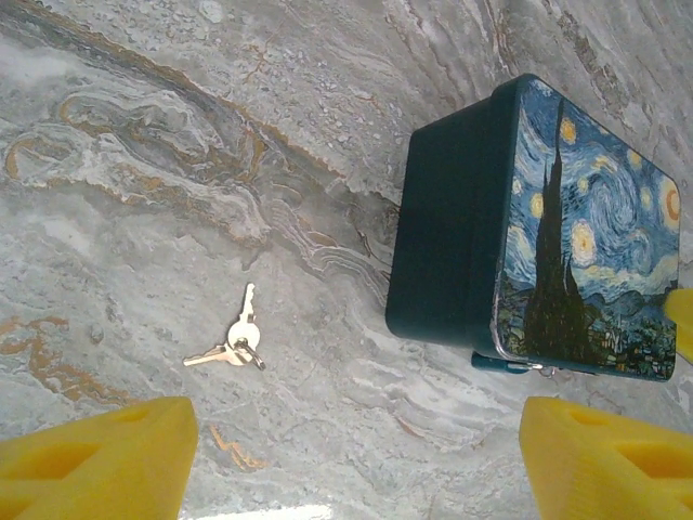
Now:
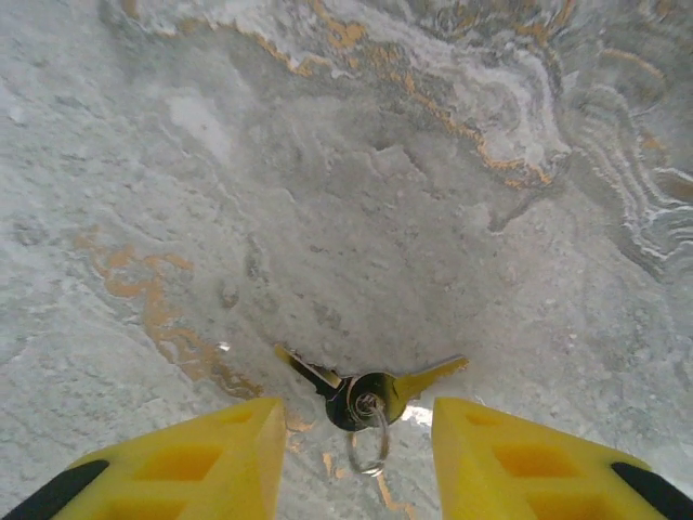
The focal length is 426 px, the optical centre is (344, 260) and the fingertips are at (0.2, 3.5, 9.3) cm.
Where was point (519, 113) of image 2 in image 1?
[244, 213]
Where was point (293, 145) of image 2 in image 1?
[129, 240]
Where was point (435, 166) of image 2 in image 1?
[209, 242]
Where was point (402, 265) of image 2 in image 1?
[201, 296]
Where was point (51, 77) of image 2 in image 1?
out of view
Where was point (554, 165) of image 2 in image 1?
[265, 235]
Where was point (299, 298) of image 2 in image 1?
[144, 327]
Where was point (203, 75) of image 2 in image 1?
[66, 207]
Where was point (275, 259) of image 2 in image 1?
[126, 306]
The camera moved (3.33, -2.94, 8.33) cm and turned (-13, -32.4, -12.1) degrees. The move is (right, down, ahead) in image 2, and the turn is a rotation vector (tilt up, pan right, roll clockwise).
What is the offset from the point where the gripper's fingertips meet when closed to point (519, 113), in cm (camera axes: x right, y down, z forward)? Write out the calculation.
Same point in image 1: (244, 213)
Lens distortion: small
With the camera's turn undone = (244, 213) rotated by (13, 32.4, 12.1) degrees = (518, 110)
Shift in y = 110 - 113 = -3 px, too small to triangulate
Depth ~ 8.9 cm
Right of the camera = (x - centre x) * depth / focal length = (519 - 344) * 8.9 / 426 = 3.7 cm
Down from the camera = (y - centre y) * depth / focal length = (113 - 260) * 8.9 / 426 = -3.1 cm
From the fingertips = (right, down, depth) - fingertips = (3.7, -3.1, 8.9) - (0.2, 3.5, 9.3) = (3.5, -6.6, -0.4) cm
Would the fingertips close on that exact spot? no
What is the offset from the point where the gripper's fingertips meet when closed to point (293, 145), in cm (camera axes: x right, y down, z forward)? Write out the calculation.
Same point in image 1: (129, 240)
Lens distortion: small
With the camera's turn undone = (129, 240) rotated by (13, 32.4, 12.1) degrees = (400, 128)
Shift in x = 400 - 293 = 107 px
Pixels from centre = 400 - 344 = 56 px
Depth = (focal length * move right - pixels from centre * move ahead) / shift = (426 * 3.33 - 56 * 8.33) / 107 = (1418.58 - 466.48) / 107 = 952.1 / 107 = 8.9 cm
Right of the camera = (x - centre x) * depth / focal length = (293 - 344) * 8.9 / 426 = -1.1 cm
Down from the camera = (y - centre y) * depth / focal length = (145 - 260) * 8.9 / 426 = -2.4 cm
From the fingertips = (right, down, depth) - fingertips = (-1.1, -2.4, 8.9) - (0.2, 3.5, 9.3) = (-1.3, -5.9, -0.4) cm
Would the fingertips close on that exact spot? no
